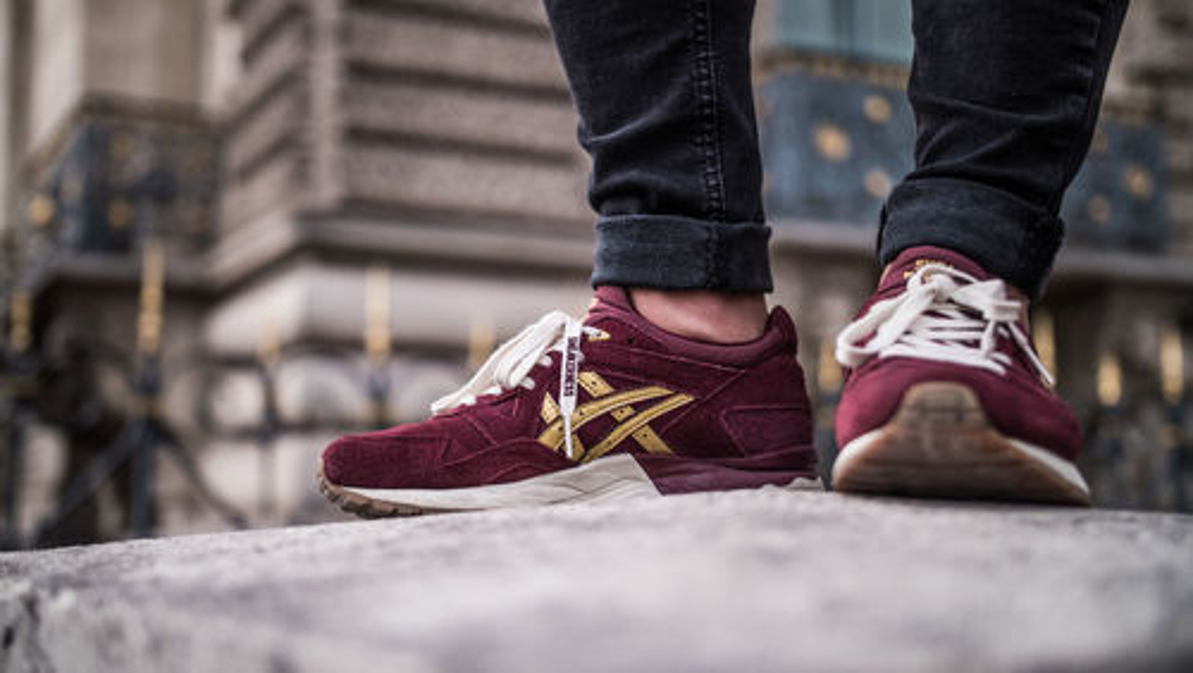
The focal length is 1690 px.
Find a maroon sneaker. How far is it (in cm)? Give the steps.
Position in the image: (592, 421)
Edge pixels: (320, 468), (802, 387)
Apparent size = √((802 − 320)² + (468 − 387)²) = 489 px
Physical size ≈ 30.0 cm
Distance from the camera = focal length × physical size / apparent size = 1690 × 30.0 / 489 = 103.7 cm
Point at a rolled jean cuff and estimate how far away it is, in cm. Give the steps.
Position in the image: (974, 227)
Edge pixels: (886, 206), (1058, 249)
Apparent size = √((1058 − 886)² + (249 − 206)²) = 177 px
Physical size ≈ 10.1 cm
Distance from the camera = focal length × physical size / apparent size = 1690 × 10.1 / 177 = 96.4 cm
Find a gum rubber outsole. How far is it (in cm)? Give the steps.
Position in the image: (953, 457)
Edge pixels: (850, 442), (1079, 473)
Apparent size = √((1079 − 850)² + (473 − 442)²) = 231 px
Physical size ≈ 12.1 cm
Distance from the camera = focal length × physical size / apparent size = 1690 × 12.1 / 231 = 88.5 cm
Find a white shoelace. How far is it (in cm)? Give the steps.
Position in the image: (941, 323)
Edge pixels: (841, 332), (1017, 320)
Apparent size = √((1017 − 841)² + (332 − 320)²) = 176 px
Physical size ≈ 9.7 cm
Distance from the camera = focal length × physical size / apparent size = 1690 × 9.7 / 176 = 93.1 cm
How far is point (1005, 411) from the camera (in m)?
0.878
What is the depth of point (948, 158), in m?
0.968
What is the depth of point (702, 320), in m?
1.045
